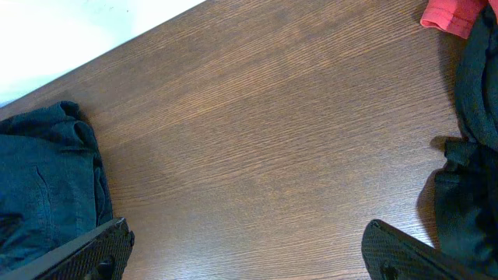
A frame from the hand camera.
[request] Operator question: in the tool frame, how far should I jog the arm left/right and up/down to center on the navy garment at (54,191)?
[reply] Left: 28.1 centimeters, down: 14.9 centimeters.
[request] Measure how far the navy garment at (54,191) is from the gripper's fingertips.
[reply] 38.9 centimeters.
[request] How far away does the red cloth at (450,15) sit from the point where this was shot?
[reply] 26.7 centimeters.
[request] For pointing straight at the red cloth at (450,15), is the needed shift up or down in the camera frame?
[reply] Up.
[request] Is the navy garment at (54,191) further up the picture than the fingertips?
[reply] Yes.
